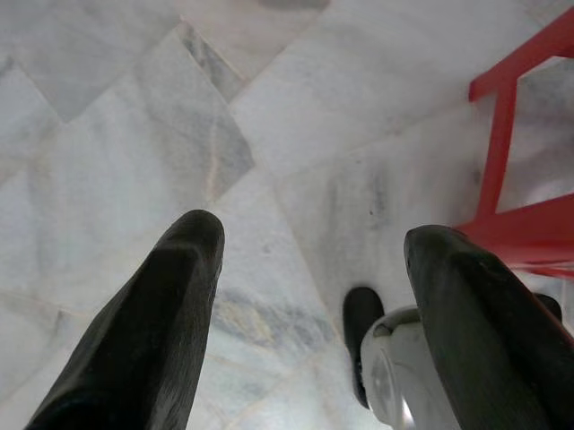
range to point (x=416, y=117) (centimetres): 63.6
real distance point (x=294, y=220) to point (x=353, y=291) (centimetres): 15.9
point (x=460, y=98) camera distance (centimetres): 62.8
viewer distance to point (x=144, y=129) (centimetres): 69.8
